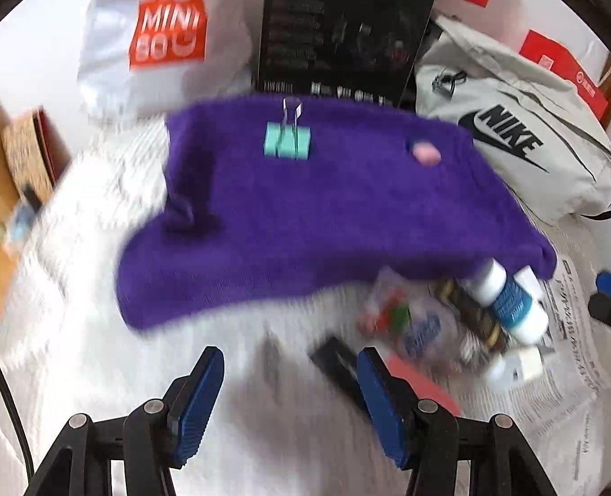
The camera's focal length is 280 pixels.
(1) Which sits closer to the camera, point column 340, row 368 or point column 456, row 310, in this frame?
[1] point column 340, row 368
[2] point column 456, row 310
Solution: 1
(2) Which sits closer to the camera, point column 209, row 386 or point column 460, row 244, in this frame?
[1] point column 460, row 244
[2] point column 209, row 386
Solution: 2
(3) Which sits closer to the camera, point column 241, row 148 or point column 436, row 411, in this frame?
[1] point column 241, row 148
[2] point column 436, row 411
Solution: 2
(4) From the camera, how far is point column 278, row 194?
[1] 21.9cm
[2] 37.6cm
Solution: 1
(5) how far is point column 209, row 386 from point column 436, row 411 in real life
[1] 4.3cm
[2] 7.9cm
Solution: 2
